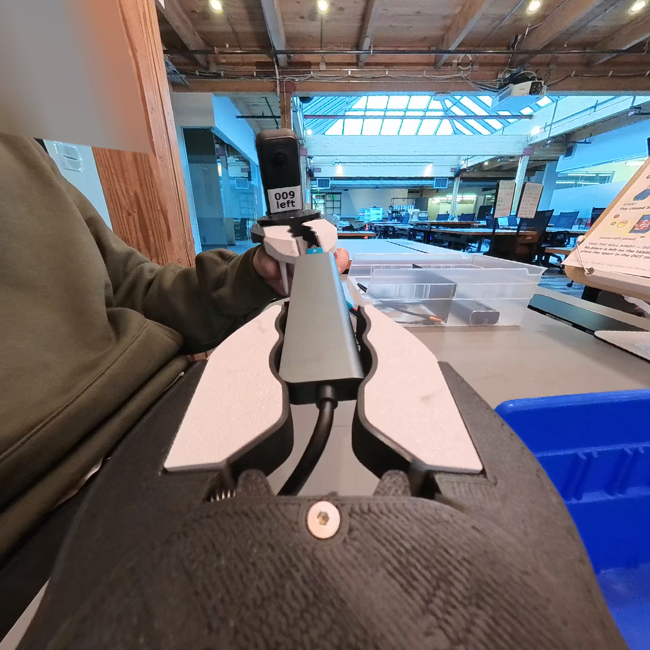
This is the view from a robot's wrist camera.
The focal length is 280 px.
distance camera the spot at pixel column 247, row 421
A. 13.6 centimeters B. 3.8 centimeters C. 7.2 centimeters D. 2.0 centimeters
C. 7.2 centimeters
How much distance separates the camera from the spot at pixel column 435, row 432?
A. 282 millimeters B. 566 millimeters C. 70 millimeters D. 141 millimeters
C. 70 millimeters
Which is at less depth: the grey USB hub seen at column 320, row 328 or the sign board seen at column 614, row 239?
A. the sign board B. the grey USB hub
B. the grey USB hub
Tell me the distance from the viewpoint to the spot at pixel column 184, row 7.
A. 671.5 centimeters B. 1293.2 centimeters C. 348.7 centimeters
C. 348.7 centimeters
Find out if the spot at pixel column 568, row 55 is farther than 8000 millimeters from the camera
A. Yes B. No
B. No
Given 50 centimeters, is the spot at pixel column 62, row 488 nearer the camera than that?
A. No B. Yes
B. Yes
